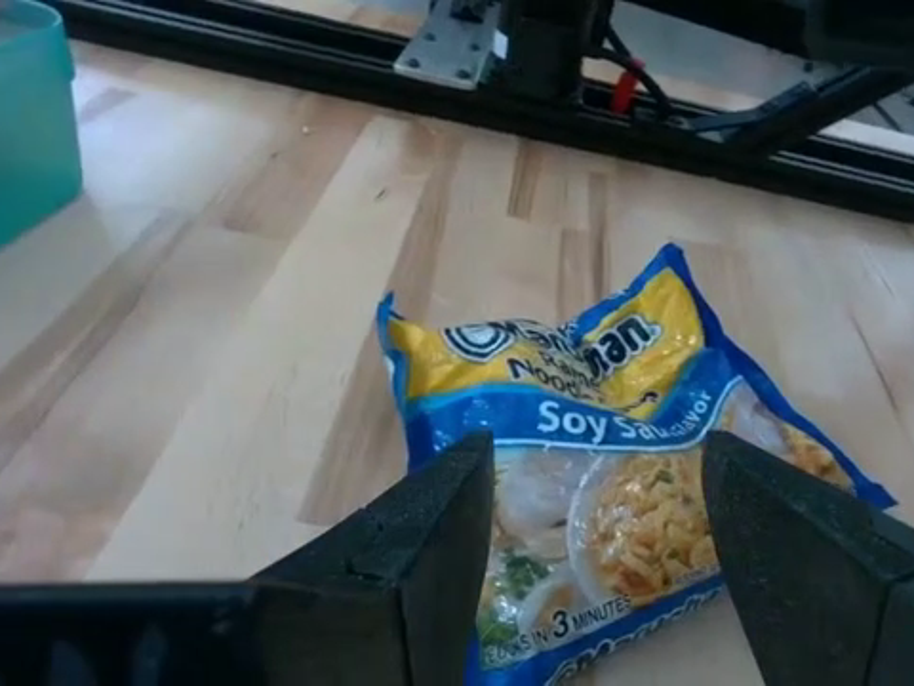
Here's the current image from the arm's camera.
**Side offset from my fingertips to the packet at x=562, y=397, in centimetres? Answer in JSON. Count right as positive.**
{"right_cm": -0.5}

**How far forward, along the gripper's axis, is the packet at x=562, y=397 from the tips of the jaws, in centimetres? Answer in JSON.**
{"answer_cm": 6.6}

